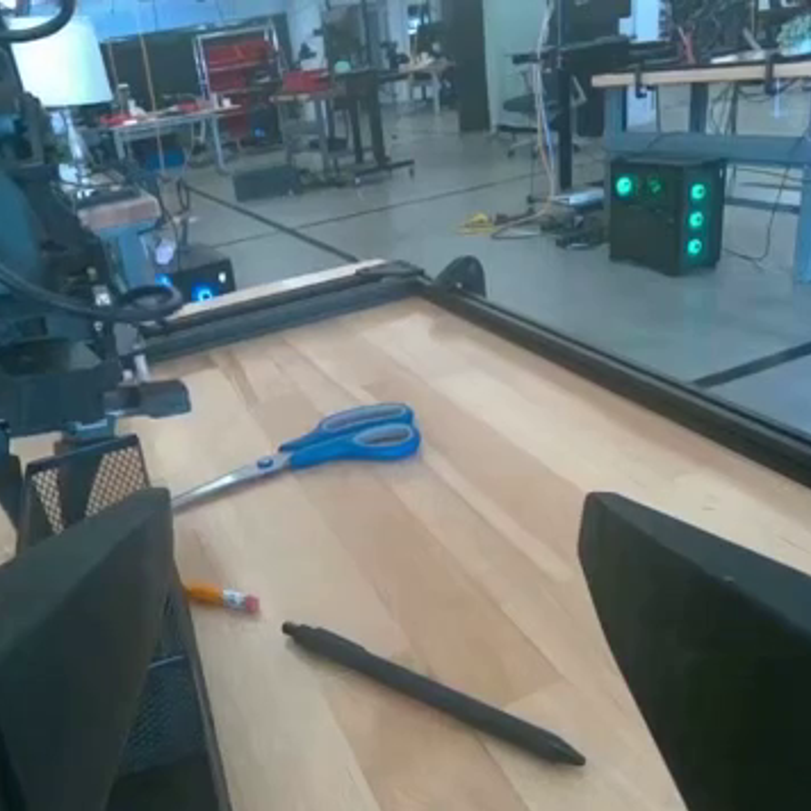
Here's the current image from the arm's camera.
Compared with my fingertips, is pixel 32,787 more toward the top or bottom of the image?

Bottom

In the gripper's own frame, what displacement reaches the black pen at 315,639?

Left 1.4 centimetres, down 17.0 centimetres and forward 19.3 centimetres

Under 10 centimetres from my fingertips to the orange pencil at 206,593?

No

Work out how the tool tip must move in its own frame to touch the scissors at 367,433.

Right 2.1 centimetres, down 14.4 centimetres and forward 38.4 centimetres

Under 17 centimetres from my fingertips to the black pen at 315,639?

No

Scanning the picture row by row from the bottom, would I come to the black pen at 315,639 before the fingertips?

Yes

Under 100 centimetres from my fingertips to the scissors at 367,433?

Yes

